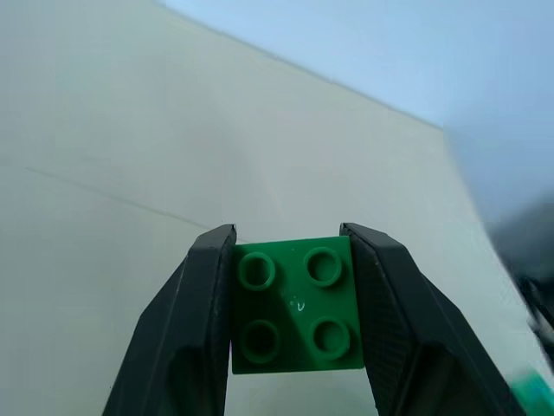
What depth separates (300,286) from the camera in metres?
0.08

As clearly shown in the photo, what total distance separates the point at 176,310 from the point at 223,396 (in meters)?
0.03

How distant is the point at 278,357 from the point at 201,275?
29 millimetres

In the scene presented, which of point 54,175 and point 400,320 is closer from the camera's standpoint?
point 400,320

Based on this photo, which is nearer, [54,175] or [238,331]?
[238,331]

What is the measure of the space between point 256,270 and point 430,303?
0.130 ft

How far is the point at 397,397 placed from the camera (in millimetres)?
64

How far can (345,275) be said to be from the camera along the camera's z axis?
0.274 ft

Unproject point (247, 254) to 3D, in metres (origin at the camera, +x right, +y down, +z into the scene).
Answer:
(-0.006, 0.011, 0.083)

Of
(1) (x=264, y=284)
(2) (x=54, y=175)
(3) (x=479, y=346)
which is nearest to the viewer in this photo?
(3) (x=479, y=346)

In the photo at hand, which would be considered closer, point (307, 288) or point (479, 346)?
point (479, 346)

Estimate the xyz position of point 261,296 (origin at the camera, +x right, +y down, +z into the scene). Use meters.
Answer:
(-0.003, 0.022, 0.082)

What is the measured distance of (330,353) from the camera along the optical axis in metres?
0.08

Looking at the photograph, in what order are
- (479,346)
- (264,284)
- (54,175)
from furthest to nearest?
(54,175) > (264,284) > (479,346)

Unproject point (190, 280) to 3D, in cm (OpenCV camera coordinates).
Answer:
(-1.6, 1.4, 6.6)

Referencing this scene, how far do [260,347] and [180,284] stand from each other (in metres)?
0.03

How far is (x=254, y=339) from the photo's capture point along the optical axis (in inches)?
3.18

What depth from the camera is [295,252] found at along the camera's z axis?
84 mm

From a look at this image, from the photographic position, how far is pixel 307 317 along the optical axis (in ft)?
0.27

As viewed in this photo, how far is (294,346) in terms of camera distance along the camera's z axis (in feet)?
0.26

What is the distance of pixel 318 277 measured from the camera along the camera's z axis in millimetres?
84

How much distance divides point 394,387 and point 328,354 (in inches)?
0.71
